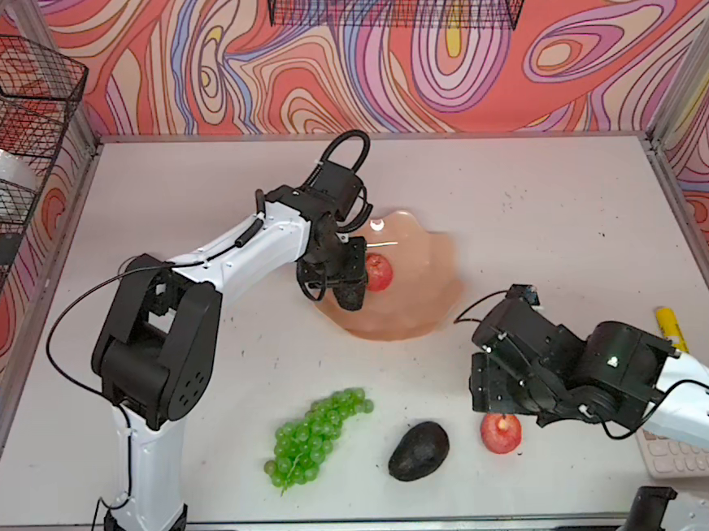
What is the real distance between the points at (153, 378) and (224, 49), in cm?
75.0
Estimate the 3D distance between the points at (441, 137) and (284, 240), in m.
0.705
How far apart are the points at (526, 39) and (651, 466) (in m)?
0.736
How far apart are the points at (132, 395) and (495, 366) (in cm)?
39.1
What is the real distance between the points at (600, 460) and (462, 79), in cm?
70.7
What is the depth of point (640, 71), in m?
1.178
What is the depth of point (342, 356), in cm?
92.4
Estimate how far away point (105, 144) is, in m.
1.245
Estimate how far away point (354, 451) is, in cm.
84.1
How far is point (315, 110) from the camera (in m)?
1.231
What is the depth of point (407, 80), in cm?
118.1
